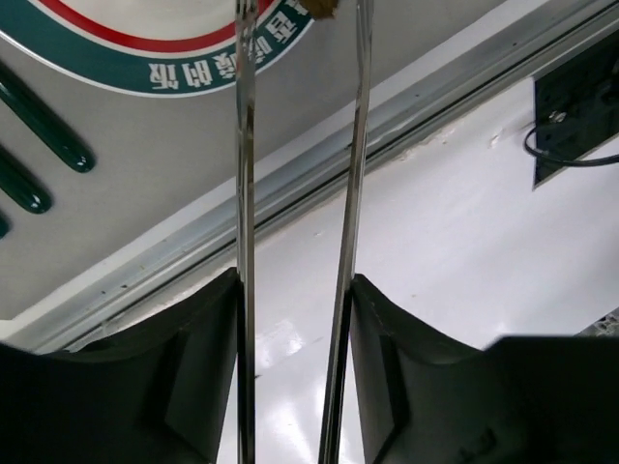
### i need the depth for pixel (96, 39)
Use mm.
188 mm

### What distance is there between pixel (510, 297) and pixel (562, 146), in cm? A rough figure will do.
21 cm

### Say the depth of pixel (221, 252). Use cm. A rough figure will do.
30 cm

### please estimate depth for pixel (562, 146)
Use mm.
366 mm

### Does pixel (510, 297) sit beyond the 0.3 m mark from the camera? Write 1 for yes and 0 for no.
1

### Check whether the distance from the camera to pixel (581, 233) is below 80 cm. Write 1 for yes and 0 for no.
1

